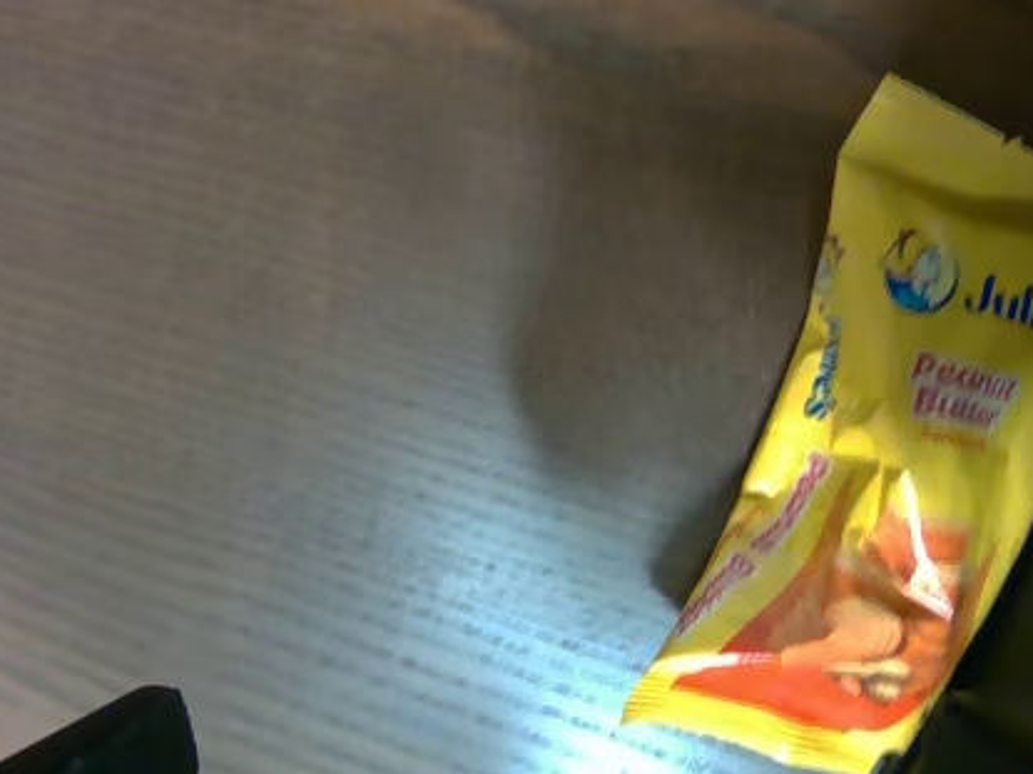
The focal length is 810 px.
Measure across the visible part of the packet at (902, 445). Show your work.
True size ≈ 12.0 cm
Edges: (777, 758), (1022, 146)
Size in the image = √((1022 - 777)² + (758 - 146)²) = 659 px
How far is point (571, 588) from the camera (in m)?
0.179
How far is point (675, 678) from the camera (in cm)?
15.0
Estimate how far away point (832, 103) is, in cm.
15.4
